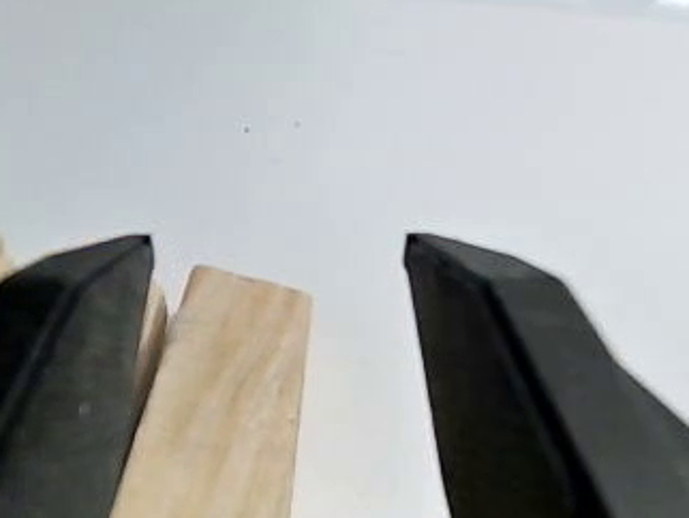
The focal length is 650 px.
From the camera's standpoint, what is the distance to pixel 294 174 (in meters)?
0.260

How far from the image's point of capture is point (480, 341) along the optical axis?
74mm

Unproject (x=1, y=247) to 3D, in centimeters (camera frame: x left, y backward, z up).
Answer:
(9.5, -16.9, 0.3)

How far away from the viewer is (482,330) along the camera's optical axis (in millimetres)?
74

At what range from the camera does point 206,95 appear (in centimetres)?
30.1

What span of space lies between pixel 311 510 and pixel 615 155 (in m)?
0.229

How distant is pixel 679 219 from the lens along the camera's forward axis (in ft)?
0.907

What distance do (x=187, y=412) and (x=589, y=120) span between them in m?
0.268

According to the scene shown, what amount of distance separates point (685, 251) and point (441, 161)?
0.312 feet

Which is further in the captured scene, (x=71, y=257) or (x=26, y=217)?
(x=26, y=217)

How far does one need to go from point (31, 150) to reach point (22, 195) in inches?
1.24

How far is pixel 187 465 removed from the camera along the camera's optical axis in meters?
0.129

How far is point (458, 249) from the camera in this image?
91mm

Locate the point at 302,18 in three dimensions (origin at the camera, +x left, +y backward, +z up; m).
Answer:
(0.026, -0.393, 0.148)

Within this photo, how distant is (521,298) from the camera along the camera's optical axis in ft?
0.243

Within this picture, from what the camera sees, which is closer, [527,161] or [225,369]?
[225,369]

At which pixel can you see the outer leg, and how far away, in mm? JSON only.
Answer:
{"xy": [210, 504], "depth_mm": 125}

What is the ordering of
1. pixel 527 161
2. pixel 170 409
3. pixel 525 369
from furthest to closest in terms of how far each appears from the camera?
pixel 527 161
pixel 170 409
pixel 525 369
